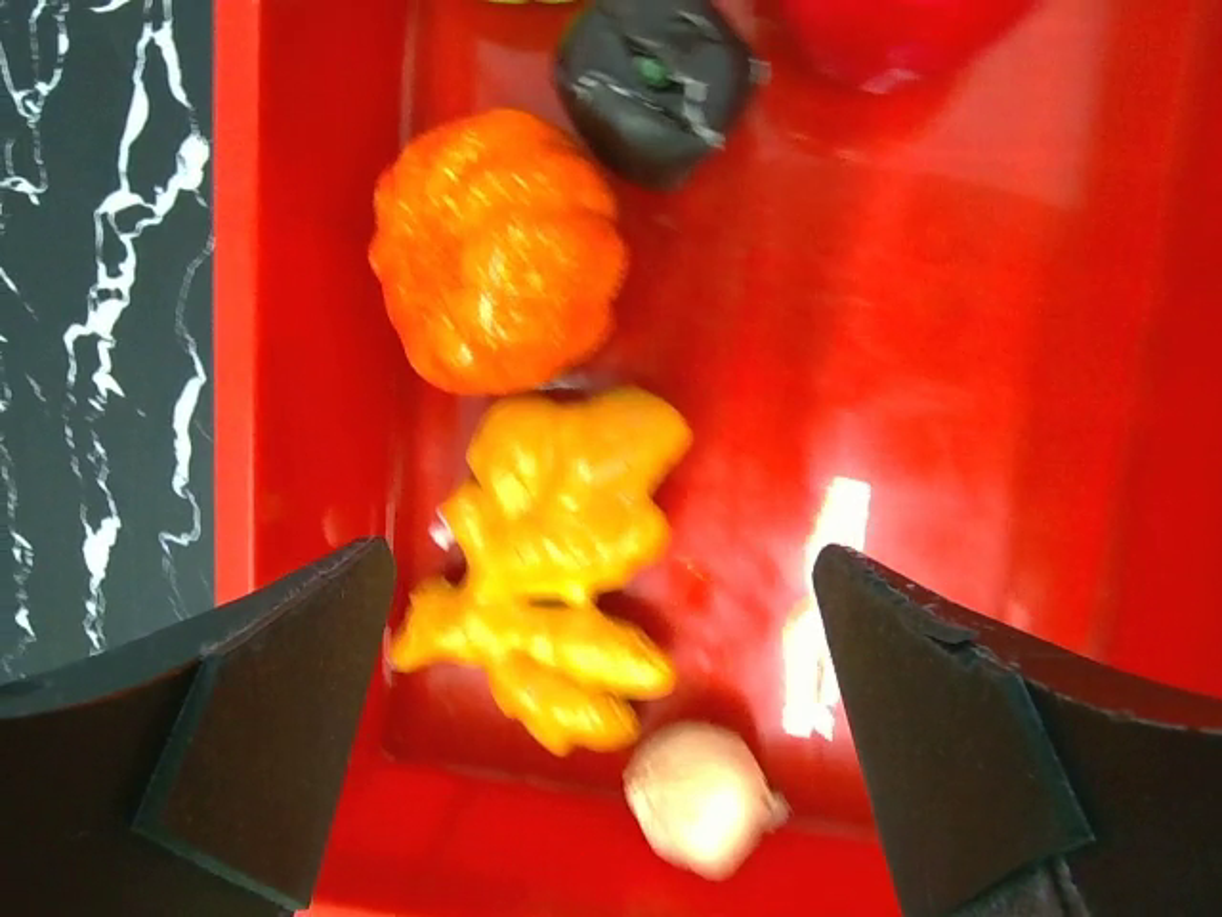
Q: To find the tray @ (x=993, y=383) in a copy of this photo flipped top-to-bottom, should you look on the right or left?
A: right
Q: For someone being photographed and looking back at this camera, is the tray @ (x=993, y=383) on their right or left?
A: left
